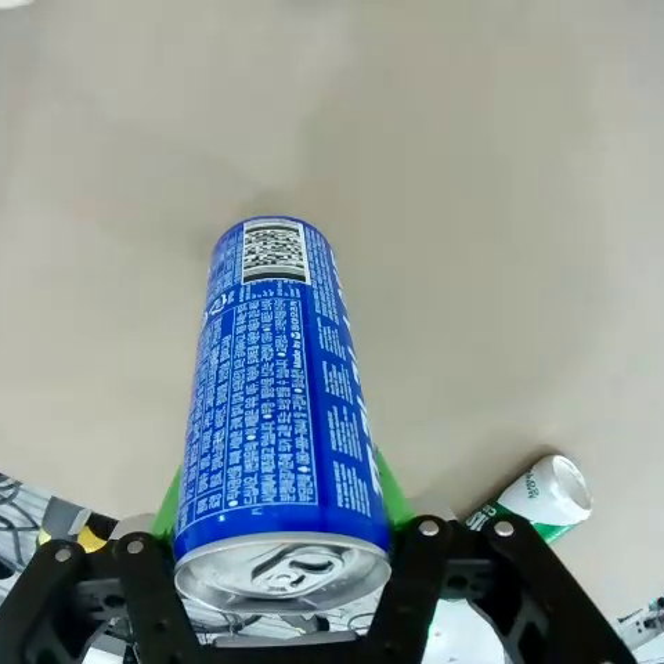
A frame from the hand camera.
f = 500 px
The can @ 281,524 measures 56 millimeters across.
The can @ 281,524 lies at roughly 113 millimeters from the camera.
